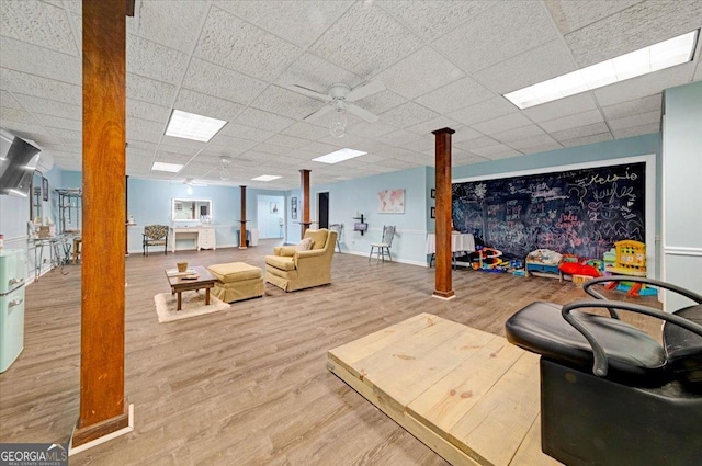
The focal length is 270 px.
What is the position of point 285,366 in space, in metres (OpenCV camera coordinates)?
(-0.51, 1.04, 2.11)

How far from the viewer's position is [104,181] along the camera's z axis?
4.55 ft

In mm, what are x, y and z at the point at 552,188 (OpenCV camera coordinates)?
(3972, -888, 5352)

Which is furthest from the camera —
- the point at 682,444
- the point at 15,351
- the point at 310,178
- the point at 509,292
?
the point at 310,178

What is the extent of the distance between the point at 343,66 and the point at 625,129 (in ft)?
14.8

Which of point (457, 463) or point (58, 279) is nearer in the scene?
point (457, 463)

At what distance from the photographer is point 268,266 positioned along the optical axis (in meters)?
4.89

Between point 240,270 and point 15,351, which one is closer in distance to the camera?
point 15,351

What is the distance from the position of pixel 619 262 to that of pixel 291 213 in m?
10.8

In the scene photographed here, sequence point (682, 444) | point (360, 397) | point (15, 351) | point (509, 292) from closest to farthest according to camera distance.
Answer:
point (682, 444) → point (360, 397) → point (15, 351) → point (509, 292)

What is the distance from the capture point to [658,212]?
416 cm

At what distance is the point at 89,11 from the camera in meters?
1.36

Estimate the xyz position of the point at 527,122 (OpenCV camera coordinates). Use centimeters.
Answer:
(242, -152, 373)

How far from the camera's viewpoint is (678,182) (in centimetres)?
272

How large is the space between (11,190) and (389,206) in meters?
6.87

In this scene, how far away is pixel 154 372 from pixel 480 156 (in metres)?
6.17

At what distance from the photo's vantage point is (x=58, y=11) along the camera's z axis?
1685 millimetres

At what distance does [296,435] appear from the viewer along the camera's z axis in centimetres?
143

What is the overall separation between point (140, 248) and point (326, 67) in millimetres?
9581

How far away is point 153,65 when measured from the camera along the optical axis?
229cm

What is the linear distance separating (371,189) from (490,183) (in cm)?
323

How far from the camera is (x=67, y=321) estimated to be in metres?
2.95

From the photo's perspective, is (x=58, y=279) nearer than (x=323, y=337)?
No
